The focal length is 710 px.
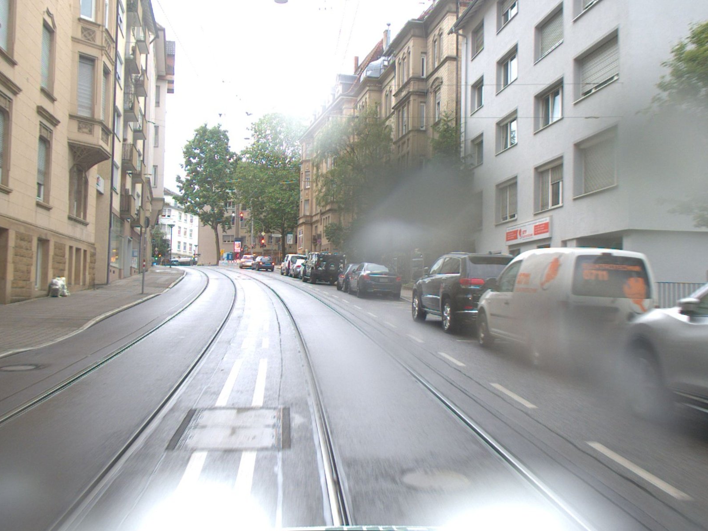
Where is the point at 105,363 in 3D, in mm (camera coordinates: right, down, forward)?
(-3811, 1443, 10944)

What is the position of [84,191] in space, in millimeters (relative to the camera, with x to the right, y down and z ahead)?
(-10872, -2825, 28625)

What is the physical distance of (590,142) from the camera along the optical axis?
2465 cm

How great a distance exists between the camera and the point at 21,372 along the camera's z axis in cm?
1016

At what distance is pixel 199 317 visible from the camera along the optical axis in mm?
19590

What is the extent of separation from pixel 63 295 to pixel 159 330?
1024 cm

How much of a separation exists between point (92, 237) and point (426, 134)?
24.4 meters

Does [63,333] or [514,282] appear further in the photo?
[63,333]

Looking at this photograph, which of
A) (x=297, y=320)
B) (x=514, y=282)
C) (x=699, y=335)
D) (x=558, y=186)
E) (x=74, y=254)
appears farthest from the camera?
(x=558, y=186)

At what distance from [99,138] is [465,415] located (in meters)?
23.4

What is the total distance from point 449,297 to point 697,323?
9.80 m

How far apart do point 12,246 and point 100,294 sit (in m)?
7.68

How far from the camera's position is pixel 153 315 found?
65.4ft

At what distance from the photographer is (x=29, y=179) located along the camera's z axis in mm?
22015

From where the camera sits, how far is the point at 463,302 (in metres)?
15.4

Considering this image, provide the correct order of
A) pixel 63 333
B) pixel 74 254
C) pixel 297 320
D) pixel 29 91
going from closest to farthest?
pixel 63 333
pixel 297 320
pixel 29 91
pixel 74 254

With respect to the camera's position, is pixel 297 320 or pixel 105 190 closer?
pixel 297 320

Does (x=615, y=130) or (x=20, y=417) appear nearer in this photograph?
(x=20, y=417)

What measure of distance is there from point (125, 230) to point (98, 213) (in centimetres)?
571

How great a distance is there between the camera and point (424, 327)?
17359 millimetres

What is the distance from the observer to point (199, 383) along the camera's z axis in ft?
30.5

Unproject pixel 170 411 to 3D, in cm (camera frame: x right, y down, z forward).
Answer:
(-196, 149, 761)

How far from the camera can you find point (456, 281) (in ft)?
51.3
